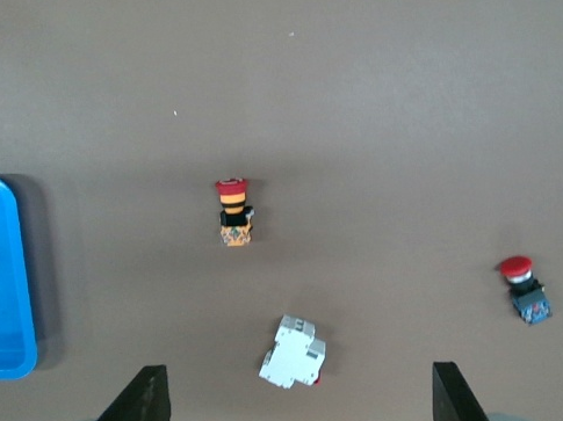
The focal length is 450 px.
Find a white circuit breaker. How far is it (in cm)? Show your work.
Position in the image: (295, 357)
Endpoints: (284, 387), (309, 322)
Size in the image = √((309 − 284)² + (387 − 322)²) = 70 px
Physical size ≈ 8.5 cm
Depth = focal length × physical size ÷ size in the image = 450 × 8.5 ÷ 70 = 54.6 cm
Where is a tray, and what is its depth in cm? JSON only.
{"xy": [0, 350], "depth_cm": 59.2}
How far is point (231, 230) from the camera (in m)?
0.53
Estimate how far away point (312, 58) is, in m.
0.52
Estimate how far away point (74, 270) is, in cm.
57.7
